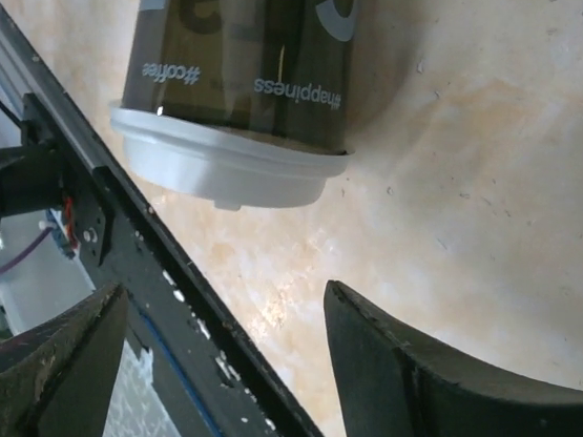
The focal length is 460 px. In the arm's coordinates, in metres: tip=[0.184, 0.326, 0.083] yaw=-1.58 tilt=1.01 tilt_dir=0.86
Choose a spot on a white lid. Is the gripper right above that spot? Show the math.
White lid: pixel (199, 160)
Spot straight below the gripper: (359, 248)
Offset right in the picture ≈ -0.003 m
Offset up in the picture ≈ 0.044 m
Picture right, in the arm's axes = (cos(yaw), sin(yaw)) = (cos(-1.58), sin(-1.58)) = (-0.009, -1.000)
Picture up, in the arm's axes = (-sin(yaw), cos(yaw)) = (1.000, -0.009)
Move = offset right · picture right + offset up · picture up = -0.003 · (-0.009, -1.000) + 0.044 · (1.000, -0.009) = (0.044, 0.003) m
Target = tip + move = (0.184, 0.326) + (0.044, 0.003) = (0.228, 0.329) m
Distance to move = √(0.044² + 0.003²) = 0.044 m
Lined up (within 0.02 m)? 0.044 ≥ 0.02, so no
